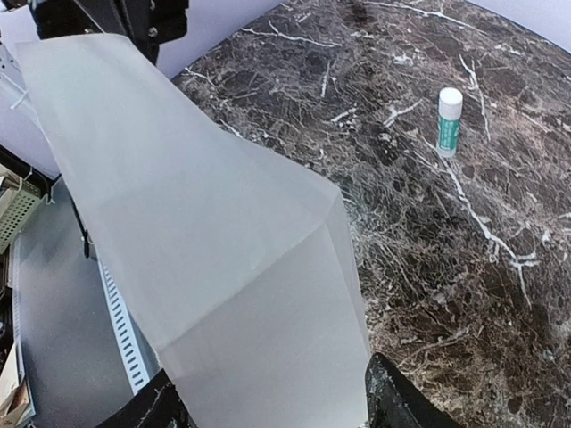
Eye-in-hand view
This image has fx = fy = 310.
The arm sets a ruler down so it separates the small white bottle located at x=451, y=98 from the marble. Which side of the ruler is the small white bottle located at x=451, y=98 on in the image, left or right?
Right
Making a two-panel strip of the marble and the small white bottle located at x=451, y=98 arranged as they are in the photo, which panel goes on the left, the small white bottle located at x=451, y=98 or the marble?
The marble
Suppose a radar at the camera lens pinged once. Would the echo off the marble arrive before the echo off the small white bottle located at x=451, y=98?
No
